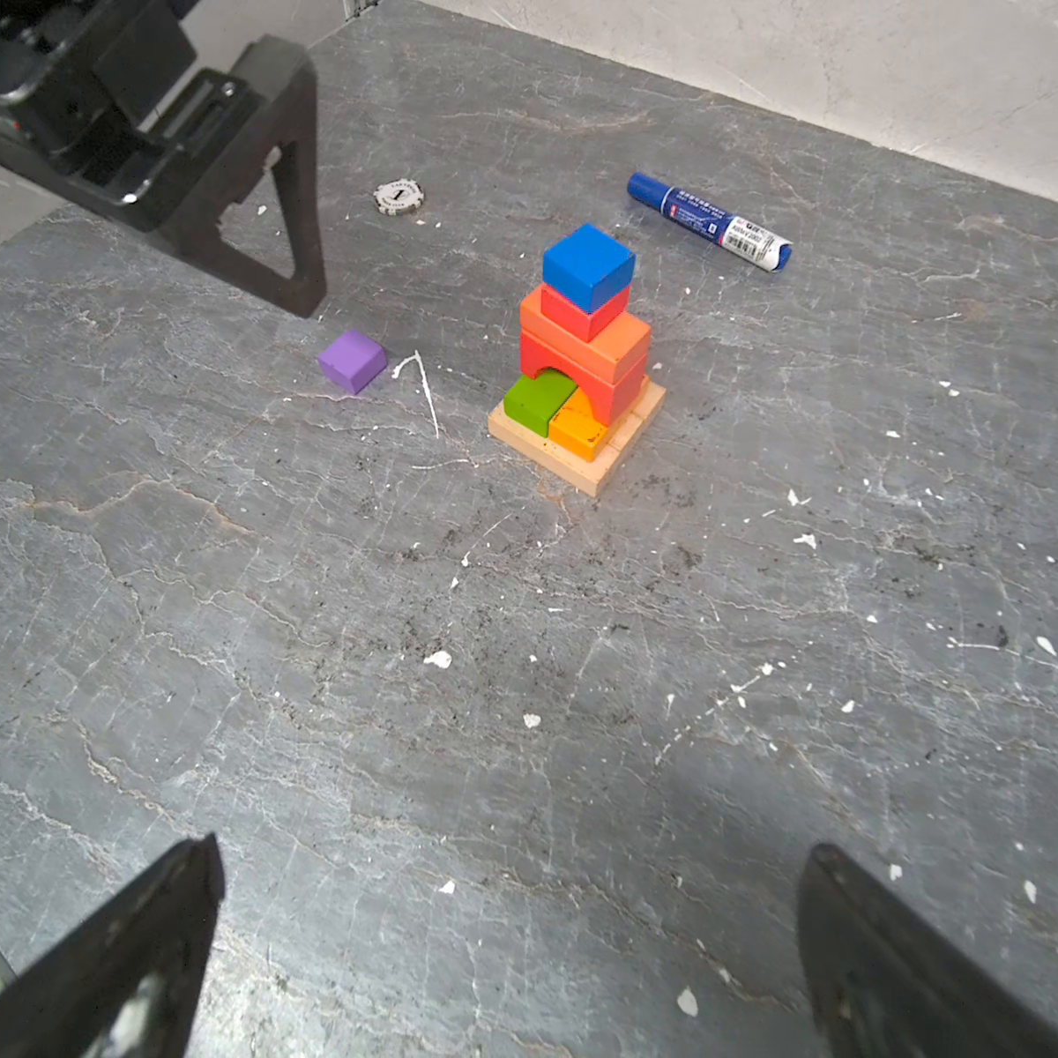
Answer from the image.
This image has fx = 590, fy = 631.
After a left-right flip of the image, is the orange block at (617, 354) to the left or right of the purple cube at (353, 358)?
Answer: Left.
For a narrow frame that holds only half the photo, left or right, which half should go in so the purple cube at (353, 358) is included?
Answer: Left.
